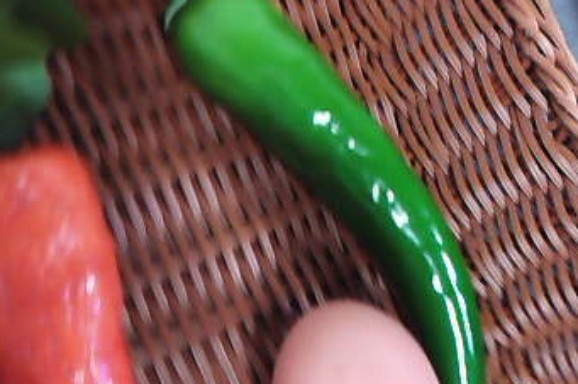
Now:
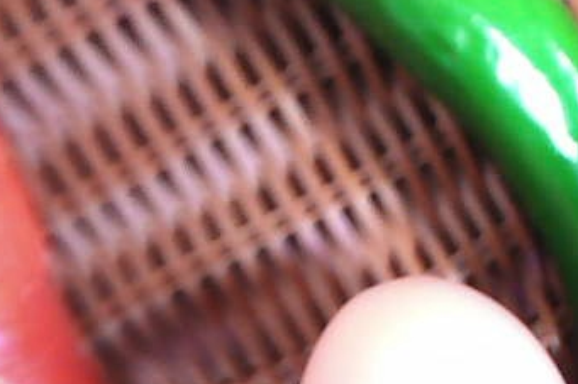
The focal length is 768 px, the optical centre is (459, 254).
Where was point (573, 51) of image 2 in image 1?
[429, 210]
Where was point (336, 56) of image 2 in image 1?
[293, 214]
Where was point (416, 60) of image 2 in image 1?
[348, 210]
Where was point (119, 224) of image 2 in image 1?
[152, 301]
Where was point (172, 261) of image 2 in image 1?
[181, 326]
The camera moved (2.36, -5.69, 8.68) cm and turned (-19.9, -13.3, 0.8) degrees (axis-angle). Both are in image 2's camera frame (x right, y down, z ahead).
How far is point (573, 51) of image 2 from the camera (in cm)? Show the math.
Same point in image 1: (429, 210)
Lens distortion: small
Corrected for the turn = (429, 210) rotated by (19.9, 13.3, -0.8) degrees = (614, -81)
Parallax in y = -81 - 51 = -132 px
Pixels from centre = -81 - 254 = -335 px
Depth = (focal length × move down - pixels from centre × move ahead) / parallax = (768 × (-5.69) - (-335) × 8.68) / (-132) = (-4369.92 - (-2907.8)) / (-132) = -1462.12 / (-132) = 11.1 cm
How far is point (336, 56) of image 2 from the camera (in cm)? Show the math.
Same point in image 1: (293, 214)
Lens distortion: small
Corrected for the turn = (293, 214) rotated by (19.9, 13.3, -0.8) degrees = (467, -66)
Parallax in x = 467 - 336 = 131 px
Pixels from centre = 467 - 459 = 8 px
Depth = (focal length × move right - pixels from centre × move ahead) / parallax = (768 × 2.36 - 8 × 8.68) / 131 = (1812.48 - 69.44) / 131 = 1743.04 / 131 = 13.3 cm
